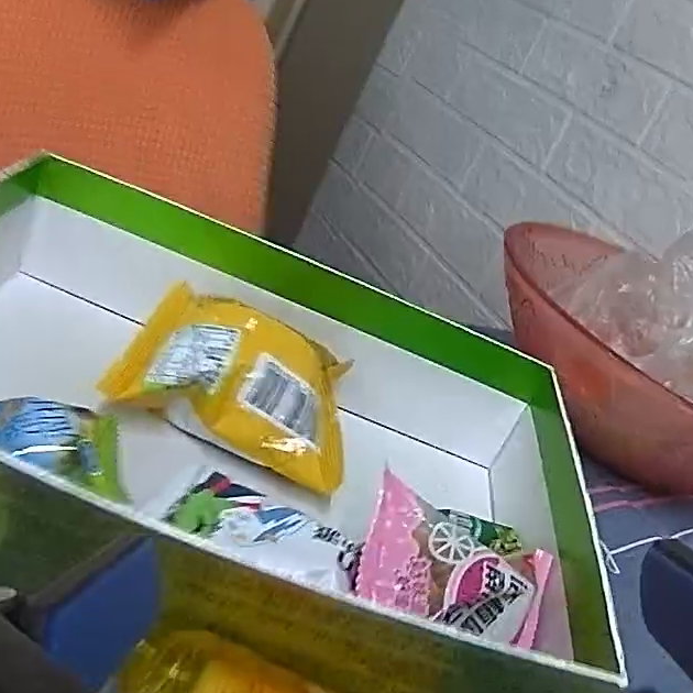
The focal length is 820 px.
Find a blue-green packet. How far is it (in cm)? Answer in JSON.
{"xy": [52, 435], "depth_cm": 26.1}
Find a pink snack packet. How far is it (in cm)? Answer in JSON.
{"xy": [448, 561], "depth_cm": 25.2}
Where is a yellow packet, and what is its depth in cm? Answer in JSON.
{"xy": [239, 385], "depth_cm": 31.8}
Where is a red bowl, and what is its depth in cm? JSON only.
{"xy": [668, 396], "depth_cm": 38.6}
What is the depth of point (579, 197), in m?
0.76
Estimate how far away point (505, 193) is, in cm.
83.8
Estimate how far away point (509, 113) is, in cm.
84.1
